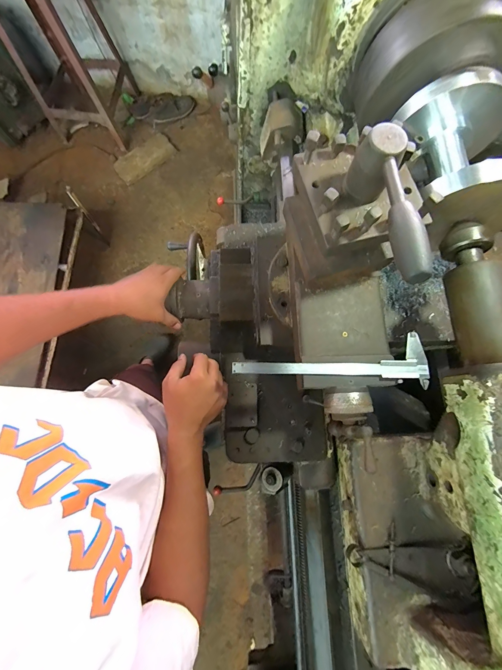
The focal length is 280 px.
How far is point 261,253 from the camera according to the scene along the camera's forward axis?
1.775ft

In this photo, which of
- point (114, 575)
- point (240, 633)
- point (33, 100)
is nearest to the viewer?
point (114, 575)

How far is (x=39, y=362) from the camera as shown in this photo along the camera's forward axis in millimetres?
1158

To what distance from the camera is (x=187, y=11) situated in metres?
1.419

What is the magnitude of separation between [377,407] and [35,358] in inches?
50.36

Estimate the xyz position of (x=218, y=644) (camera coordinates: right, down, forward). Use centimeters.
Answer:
(-13.1, 124.9, 113.1)

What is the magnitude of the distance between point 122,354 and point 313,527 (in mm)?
1117

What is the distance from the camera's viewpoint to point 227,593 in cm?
115.9

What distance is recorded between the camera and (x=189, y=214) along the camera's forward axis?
1.653 meters

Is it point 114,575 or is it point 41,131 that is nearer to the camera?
point 114,575

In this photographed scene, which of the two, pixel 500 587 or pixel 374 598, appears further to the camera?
pixel 374 598

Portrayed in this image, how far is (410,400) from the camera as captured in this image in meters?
0.660

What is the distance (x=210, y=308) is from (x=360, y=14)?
52.7cm

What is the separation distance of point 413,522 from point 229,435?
0.324 m

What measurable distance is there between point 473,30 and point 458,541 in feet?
2.295

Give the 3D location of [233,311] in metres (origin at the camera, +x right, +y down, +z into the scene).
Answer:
(-0.034, -0.046, 0.544)

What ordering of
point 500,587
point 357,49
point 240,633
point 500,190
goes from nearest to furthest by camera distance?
point 500,587 < point 500,190 < point 357,49 < point 240,633

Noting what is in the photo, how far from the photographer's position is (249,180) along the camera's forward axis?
0.993 meters

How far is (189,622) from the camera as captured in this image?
33.9 centimetres

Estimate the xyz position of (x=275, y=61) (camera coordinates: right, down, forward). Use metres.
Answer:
(0.056, -0.627, 0.642)

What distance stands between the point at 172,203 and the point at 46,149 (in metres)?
0.959

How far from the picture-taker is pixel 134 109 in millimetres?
1768

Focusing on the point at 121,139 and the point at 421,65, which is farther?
the point at 121,139
